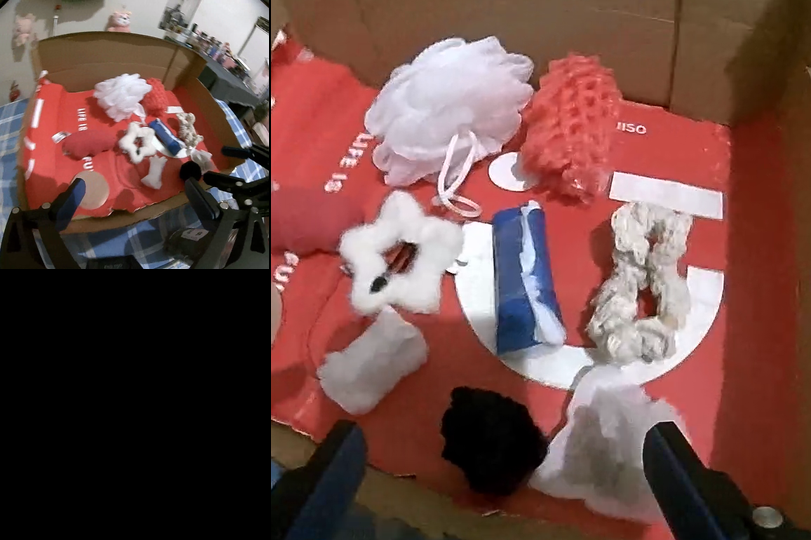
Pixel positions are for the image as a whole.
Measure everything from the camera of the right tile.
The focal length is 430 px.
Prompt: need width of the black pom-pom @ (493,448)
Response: 4.0 cm

